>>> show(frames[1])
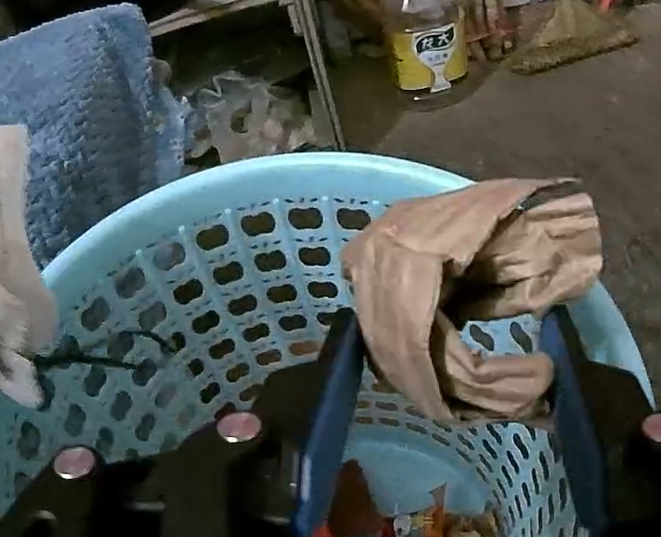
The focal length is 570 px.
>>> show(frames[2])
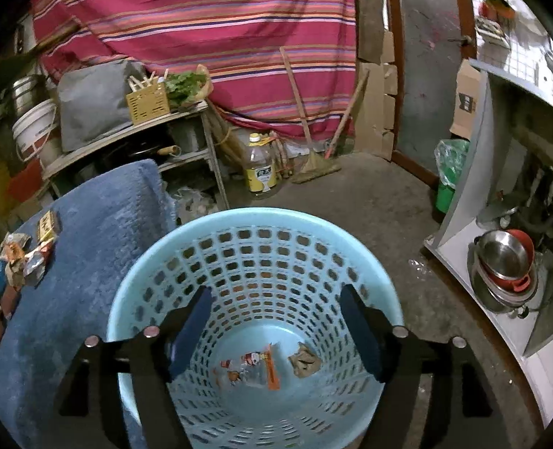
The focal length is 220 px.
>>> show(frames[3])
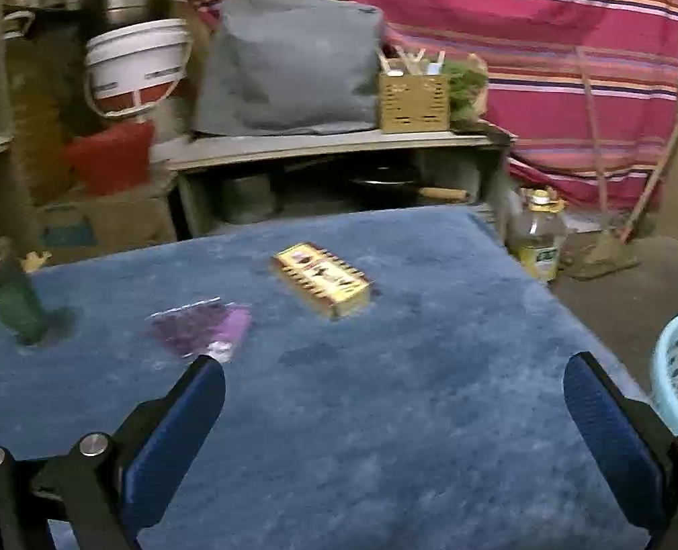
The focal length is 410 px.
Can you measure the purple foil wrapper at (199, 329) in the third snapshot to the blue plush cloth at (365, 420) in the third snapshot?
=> 0.197 metres.
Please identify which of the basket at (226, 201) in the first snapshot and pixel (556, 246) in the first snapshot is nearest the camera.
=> Pixel (556, 246) in the first snapshot.
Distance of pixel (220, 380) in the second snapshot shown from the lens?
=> 0.272 metres.
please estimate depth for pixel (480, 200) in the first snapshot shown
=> 0.114 metres.
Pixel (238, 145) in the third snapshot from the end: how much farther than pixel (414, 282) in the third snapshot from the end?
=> 0.945 metres.
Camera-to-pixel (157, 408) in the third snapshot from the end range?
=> 0.295 metres.
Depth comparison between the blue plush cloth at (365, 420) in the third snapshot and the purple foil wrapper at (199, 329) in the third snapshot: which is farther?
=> The purple foil wrapper.
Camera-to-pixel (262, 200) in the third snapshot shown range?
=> 1.002 metres.
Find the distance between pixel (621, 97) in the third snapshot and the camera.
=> 1.169 metres.
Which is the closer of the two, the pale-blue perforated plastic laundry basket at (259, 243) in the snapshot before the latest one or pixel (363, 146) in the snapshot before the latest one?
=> The pale-blue perforated plastic laundry basket at (259, 243) in the snapshot before the latest one.
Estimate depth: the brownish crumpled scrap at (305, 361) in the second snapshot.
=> 0.292 metres.
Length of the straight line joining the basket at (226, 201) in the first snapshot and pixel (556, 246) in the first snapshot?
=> 0.179 metres.
